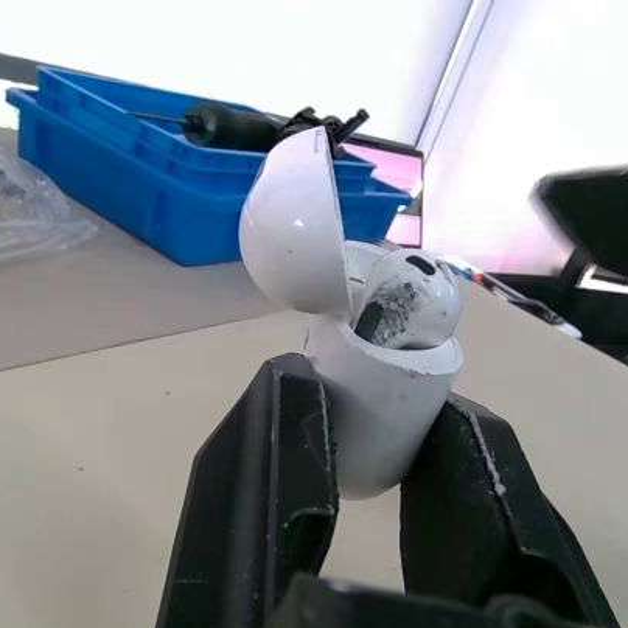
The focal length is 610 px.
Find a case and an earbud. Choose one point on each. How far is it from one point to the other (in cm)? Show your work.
Case: pixel (362, 389), depth ≈ 7.8 cm
Earbud: pixel (408, 300), depth ≈ 7.9 cm
Difference in the image plane ≈ 1.3 cm
Depth difference = 7.9 - 7.8 = 0.1 cm
Total distance = √(difference in the image plane² + depth difference²) = √(1.3² + 0.1²) = 1.3 cm
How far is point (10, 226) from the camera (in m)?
0.361
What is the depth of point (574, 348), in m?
0.621
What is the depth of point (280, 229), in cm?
7.7
